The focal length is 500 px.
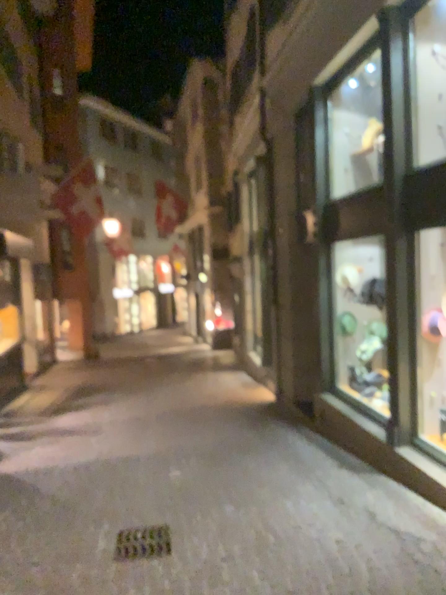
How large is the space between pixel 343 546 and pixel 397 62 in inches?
152

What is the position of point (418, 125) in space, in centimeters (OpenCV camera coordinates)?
(171, -144, 441)

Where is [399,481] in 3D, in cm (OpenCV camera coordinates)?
(151, 162, 430)

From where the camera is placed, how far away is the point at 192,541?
3453mm

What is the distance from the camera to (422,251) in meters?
4.33

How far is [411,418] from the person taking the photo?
4.51 metres

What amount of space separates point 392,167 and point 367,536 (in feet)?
9.65

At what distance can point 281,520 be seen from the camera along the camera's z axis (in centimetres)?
368

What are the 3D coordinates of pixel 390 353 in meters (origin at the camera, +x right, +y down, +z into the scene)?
(1.53, 0.57, 4.59)

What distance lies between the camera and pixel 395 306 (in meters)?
4.49

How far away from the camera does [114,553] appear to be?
3.36 m

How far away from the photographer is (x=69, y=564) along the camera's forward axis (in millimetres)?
3240

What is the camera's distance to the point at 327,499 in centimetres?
401

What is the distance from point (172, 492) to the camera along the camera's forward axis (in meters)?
4.36
